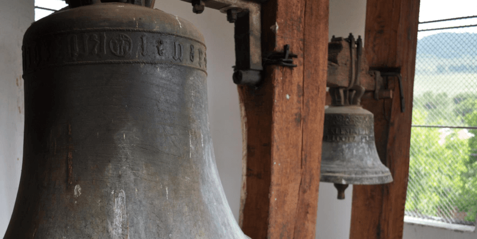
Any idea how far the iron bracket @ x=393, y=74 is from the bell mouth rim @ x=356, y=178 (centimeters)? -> I get 82.1 cm.
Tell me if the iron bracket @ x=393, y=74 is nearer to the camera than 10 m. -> yes
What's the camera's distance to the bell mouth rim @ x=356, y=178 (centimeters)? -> About 351.8 cm from the camera.
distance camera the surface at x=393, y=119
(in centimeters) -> 405.2 cm.
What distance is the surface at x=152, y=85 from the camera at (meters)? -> Roughly 2.040 m.
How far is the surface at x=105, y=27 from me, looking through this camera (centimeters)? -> 200.8 cm or so.
